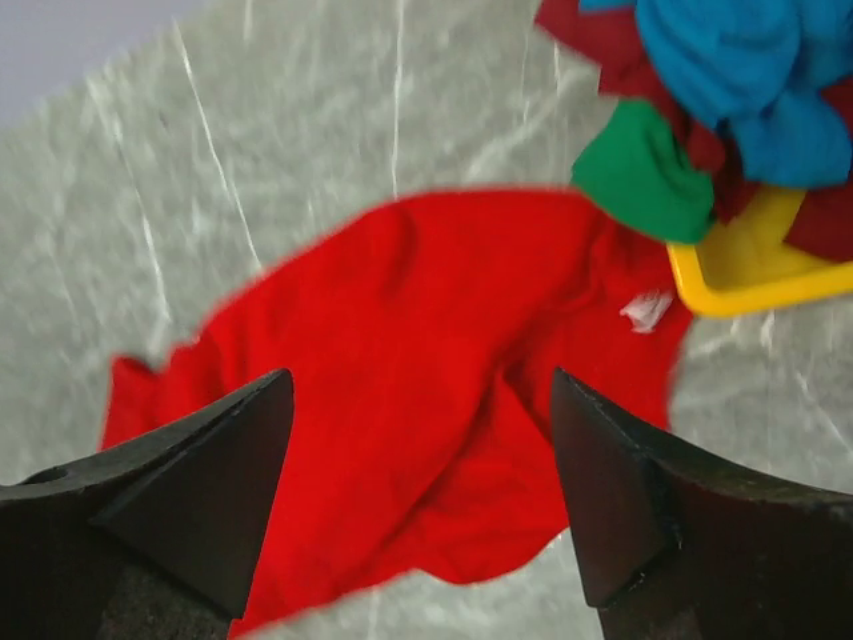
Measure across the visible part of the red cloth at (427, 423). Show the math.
Real span ≈ 25.9 cm
Edges: (322, 242), (512, 568)
Apparent span = sqrt((512 - 322)^2 + (568 - 242)^2) = 377 px
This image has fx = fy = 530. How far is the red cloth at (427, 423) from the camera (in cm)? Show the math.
Distance = focal length * real span / apparent span = 530 * 25.9 / 377 = 36.4 cm
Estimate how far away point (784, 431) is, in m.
0.286
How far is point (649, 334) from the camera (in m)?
0.312
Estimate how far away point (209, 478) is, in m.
0.096
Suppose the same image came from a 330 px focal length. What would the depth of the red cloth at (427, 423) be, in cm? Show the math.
Distance = focal length * real span / apparent span = 330 * 25.9 / 377 = 22.7 cm
